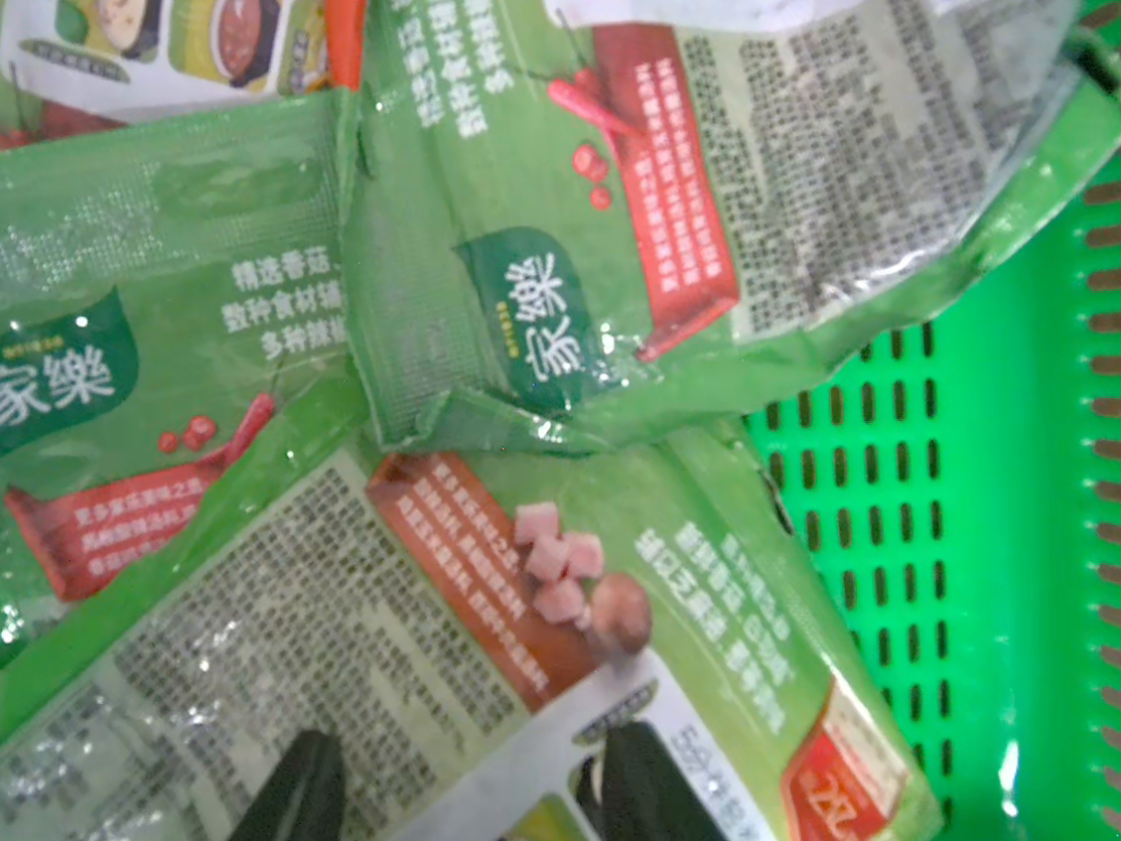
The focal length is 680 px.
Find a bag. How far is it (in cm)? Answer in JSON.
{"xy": [342, 607], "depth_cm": 10.6}
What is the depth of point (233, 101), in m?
0.11
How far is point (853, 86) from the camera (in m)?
0.11
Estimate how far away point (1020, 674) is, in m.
0.14
